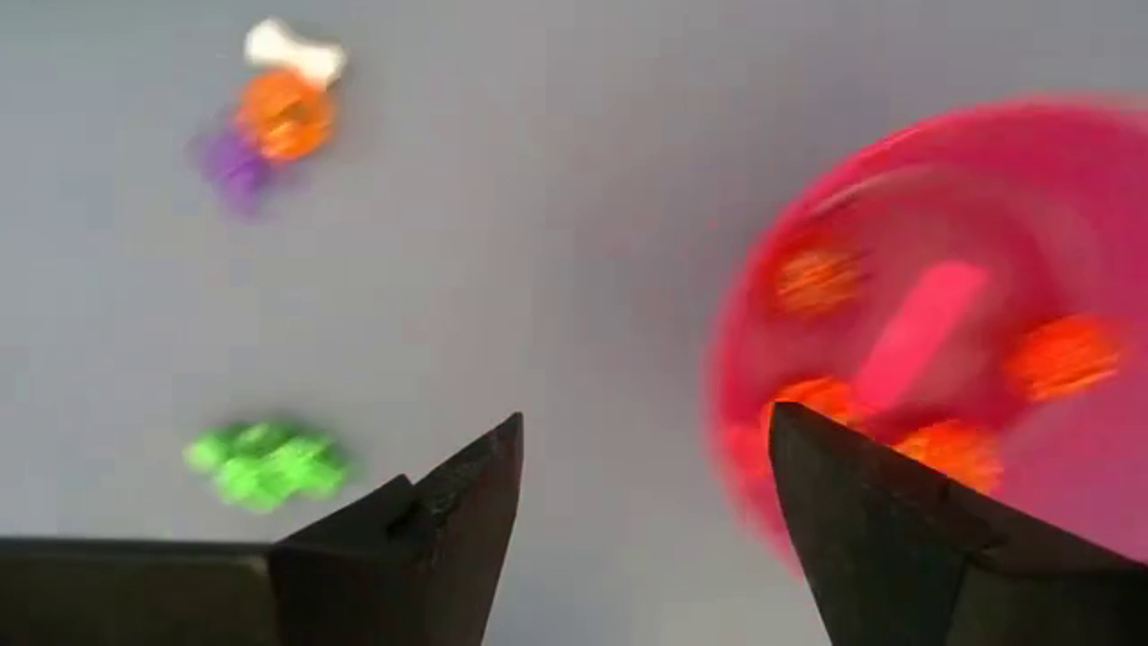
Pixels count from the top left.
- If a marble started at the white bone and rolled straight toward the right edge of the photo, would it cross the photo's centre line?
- yes
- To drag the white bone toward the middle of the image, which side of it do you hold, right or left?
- right
